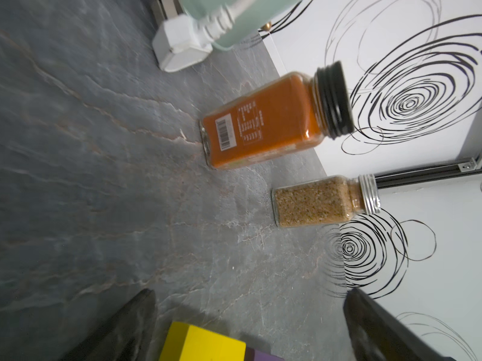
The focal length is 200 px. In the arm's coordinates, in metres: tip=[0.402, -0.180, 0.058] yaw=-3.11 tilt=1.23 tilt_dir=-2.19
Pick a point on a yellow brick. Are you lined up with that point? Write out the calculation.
Yellow brick: pixel (191, 344)
Going straight down, the gripper lands at: (175, 291)
Offset right in the picture ≈ 0.002 m
Offset up in the picture ≈ -0.023 m
Picture right, in the arm's axes = (cos(yaw), sin(yaw)) = (cos(-3.11), sin(-3.11)) = (-1.000, -0.032)
Picture up, in the arm's axes = (-sin(yaw), cos(yaw)) = (0.032, -1.000)
Move = offset right × picture right + offset up × picture up = 0.002 × (-1.000, -0.032) + (-0.023) × (0.032, -1.000) = (-0.003, 0.023) m
Goal = tip + move = (0.402, -0.180) + (-0.003, 0.023) = (0.399, -0.157) m
Length of the move = √((-0.003)² + 0.023²) = 0.023 m
Lined up (within 0.02 m)? 0.023 ≥ 0.02, so no
